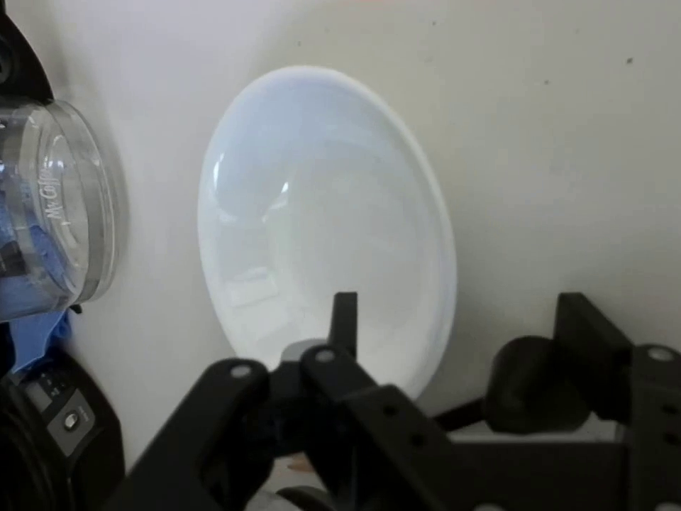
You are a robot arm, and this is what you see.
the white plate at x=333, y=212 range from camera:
206 millimeters.
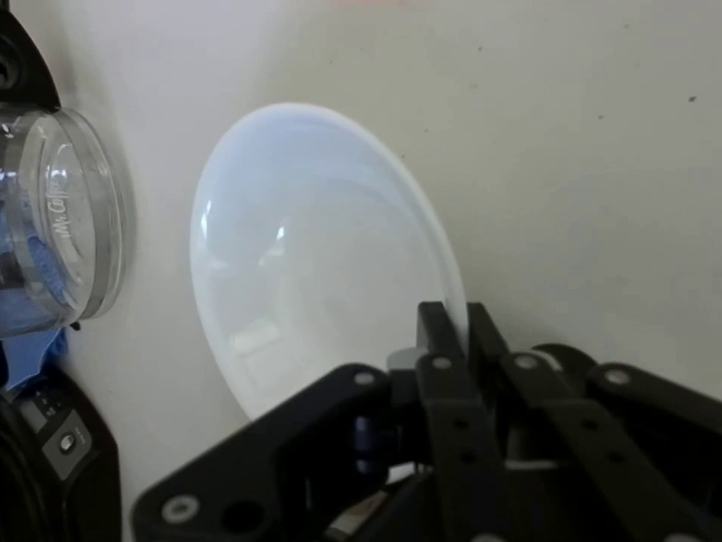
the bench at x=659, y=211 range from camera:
151 millimeters.
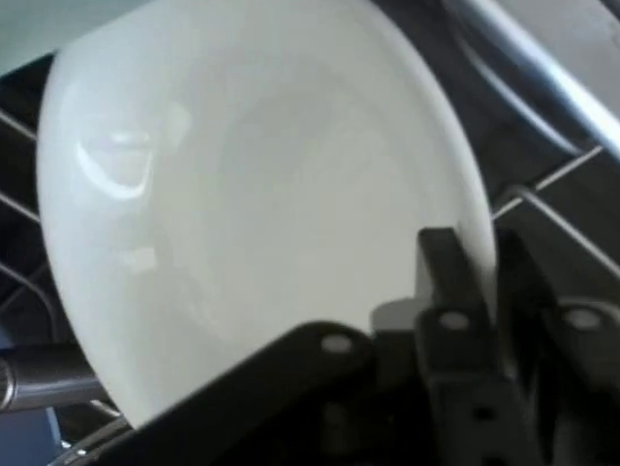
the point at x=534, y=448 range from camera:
93 millimeters.
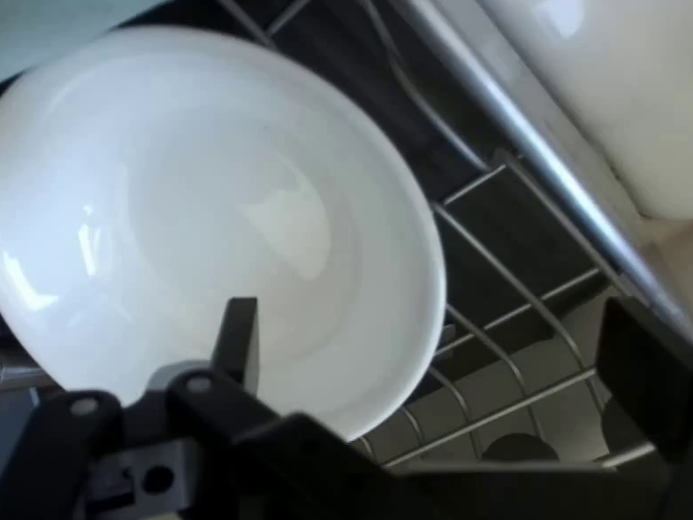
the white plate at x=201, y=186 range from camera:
208 millimeters.
